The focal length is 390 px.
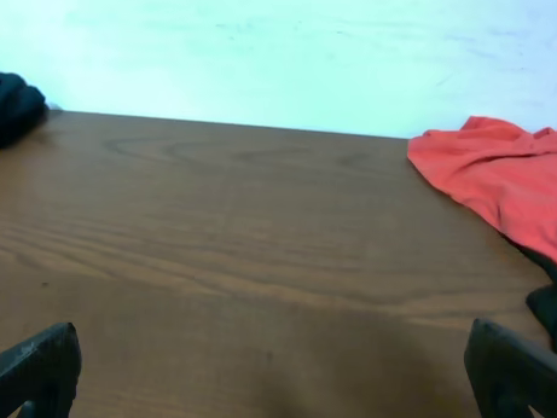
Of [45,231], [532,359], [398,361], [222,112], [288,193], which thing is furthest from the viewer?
[222,112]

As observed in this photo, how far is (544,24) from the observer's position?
0.48 m

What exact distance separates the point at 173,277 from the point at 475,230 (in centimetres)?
30.6

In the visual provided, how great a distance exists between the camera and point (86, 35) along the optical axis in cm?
57.7

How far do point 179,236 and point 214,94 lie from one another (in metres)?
0.29

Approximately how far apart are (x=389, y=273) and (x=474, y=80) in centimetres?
33.3

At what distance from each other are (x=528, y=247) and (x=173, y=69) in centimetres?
51.2

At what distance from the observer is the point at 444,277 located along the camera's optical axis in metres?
0.35

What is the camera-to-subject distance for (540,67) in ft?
1.66

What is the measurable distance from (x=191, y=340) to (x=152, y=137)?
0.37 metres

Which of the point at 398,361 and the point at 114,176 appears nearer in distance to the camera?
the point at 398,361

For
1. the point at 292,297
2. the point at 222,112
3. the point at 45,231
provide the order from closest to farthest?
the point at 292,297 → the point at 45,231 → the point at 222,112

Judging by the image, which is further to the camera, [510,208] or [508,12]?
[508,12]

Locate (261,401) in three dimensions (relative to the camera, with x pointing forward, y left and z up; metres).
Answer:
(0.251, 0.011, -0.124)

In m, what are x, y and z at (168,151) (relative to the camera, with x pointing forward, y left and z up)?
(0.540, 0.153, 0.079)

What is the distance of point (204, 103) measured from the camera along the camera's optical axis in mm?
610

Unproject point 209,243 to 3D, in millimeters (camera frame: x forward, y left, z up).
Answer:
(379, 67, -33)

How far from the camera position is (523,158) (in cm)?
48.4

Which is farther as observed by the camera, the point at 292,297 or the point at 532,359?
the point at 292,297

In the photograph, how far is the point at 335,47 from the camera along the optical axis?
1.751 ft

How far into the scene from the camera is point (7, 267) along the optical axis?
344 mm

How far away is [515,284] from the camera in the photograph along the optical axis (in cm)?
34.6

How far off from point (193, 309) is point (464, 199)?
319 millimetres
